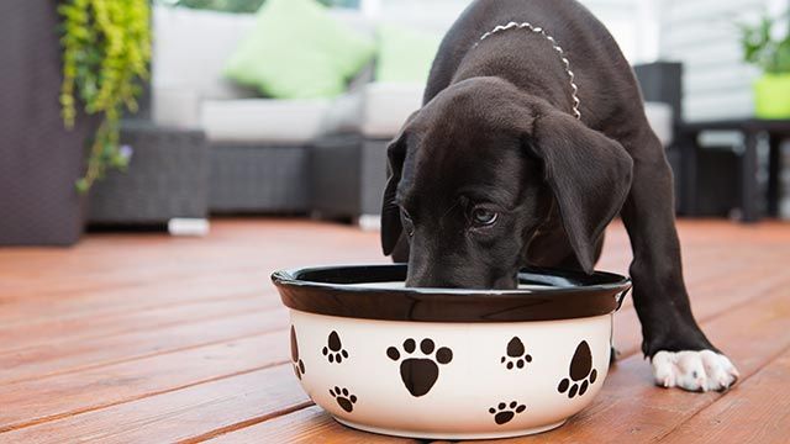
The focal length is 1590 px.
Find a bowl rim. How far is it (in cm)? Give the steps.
Pixel: (449, 299)
Opposite edges: (279, 291), (622, 299)
Apparent span = √((622 - 279)² + (299 - 291)²) = 343 px
Physical span ≈ 19.5 cm
Depth = focal length · physical span / apparent span = 1590 · 19.5 / 343 = 90.4 cm
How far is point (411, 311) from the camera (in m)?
0.887
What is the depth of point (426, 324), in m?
0.889
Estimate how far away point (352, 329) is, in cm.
90.9
